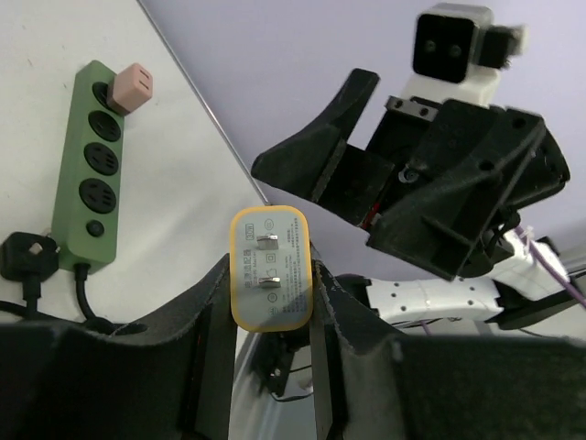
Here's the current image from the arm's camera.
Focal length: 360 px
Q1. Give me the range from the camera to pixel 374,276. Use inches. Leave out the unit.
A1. 32.6

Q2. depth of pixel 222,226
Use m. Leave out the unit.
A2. 0.547

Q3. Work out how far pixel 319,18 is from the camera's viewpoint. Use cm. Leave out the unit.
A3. 61.8

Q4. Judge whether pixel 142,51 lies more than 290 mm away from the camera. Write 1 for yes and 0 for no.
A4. 1

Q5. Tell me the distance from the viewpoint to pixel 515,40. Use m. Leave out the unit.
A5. 0.222

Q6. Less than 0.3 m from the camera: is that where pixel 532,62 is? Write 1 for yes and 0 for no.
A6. 0

